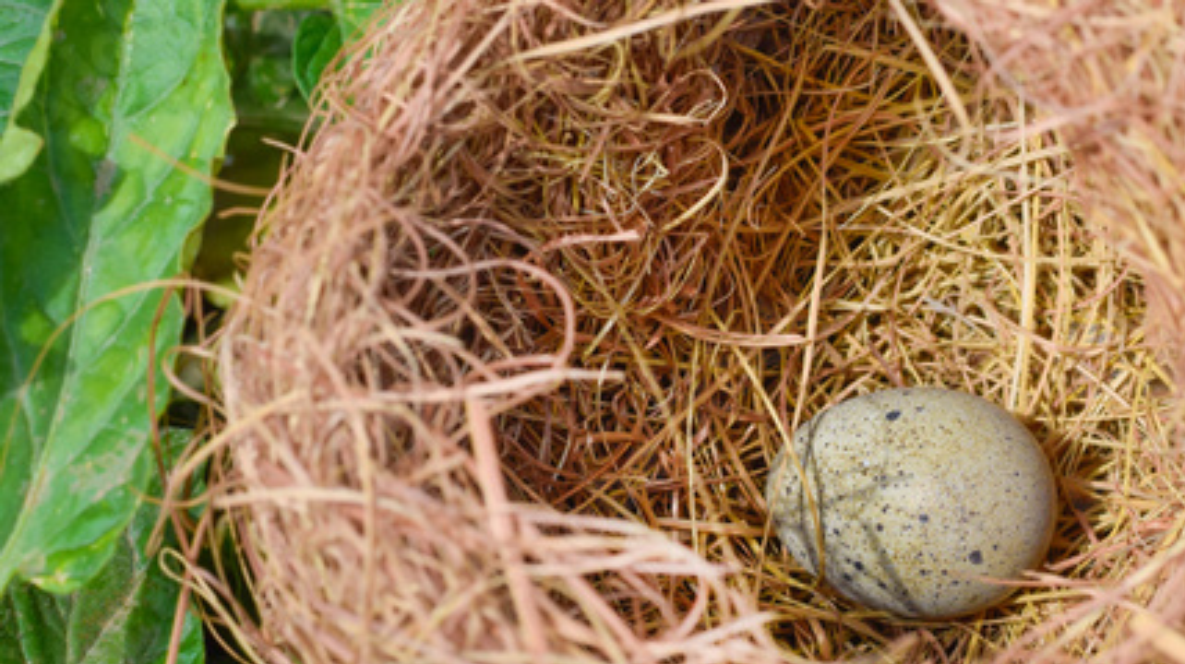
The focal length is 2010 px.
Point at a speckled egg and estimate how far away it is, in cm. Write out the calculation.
Pixel: (915, 499)
Opposite edges: (771, 488), (1056, 513)
Span in pixels = √((1056 - 771)² + (513 - 488)²) = 286 px
True span ≈ 3.1 cm
Distance from the camera = focal length × true span / span in pixels = 2010 × 3.1 / 286 = 21.8 cm
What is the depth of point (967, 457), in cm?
21.5
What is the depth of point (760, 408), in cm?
23.5
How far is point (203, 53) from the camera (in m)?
0.21
